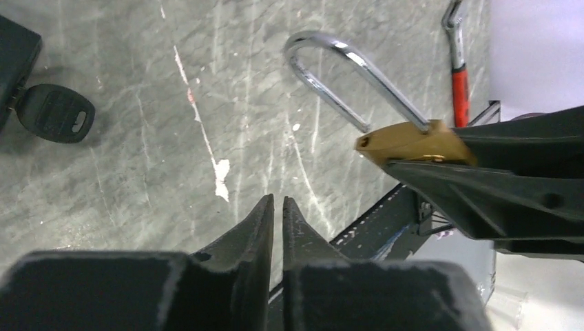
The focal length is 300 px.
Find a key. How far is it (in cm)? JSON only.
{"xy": [55, 112], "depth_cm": 14.0}
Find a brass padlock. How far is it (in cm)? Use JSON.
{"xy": [420, 139], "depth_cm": 16.0}
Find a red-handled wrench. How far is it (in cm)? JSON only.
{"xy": [455, 14], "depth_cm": 41.8}
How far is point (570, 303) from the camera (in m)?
0.879
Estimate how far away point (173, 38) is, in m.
0.189
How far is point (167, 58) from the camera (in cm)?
18.8
